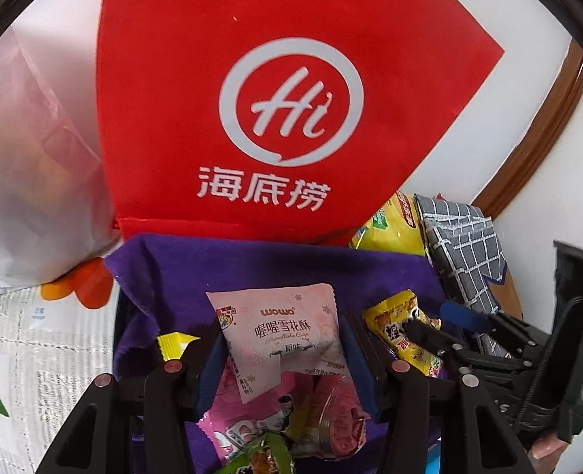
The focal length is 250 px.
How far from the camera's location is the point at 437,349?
0.138 meters

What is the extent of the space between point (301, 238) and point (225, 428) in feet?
0.545

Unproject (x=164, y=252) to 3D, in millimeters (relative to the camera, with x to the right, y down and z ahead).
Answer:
(-101, 11, 181)

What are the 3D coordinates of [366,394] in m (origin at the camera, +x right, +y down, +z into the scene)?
(0.025, 0.051, 0.067)

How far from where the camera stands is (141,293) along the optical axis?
154mm

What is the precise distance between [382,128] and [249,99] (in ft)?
0.285

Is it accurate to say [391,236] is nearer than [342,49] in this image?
No

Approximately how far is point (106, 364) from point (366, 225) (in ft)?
0.927

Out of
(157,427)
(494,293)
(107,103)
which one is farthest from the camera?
(494,293)

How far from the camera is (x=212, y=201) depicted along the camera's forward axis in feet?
0.568

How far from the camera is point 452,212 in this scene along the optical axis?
356 millimetres

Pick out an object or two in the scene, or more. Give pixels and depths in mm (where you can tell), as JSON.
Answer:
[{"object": "white plastic bag", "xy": [27, 155]}, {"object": "red bag", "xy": [273, 107], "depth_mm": 126}, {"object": "pink wowo packet", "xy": [282, 333], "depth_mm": 95}, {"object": "yellow cracker packet", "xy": [404, 330], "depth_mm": 172}, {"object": "green packet", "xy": [258, 471]}, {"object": "darker pink packet", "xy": [249, 415], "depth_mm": 107}]

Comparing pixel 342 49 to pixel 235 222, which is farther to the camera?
pixel 235 222

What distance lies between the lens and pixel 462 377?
0.059 metres

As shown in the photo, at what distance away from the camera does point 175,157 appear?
137 mm

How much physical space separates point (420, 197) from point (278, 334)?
0.328m

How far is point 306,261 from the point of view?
23.3cm

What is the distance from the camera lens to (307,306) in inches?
4.20
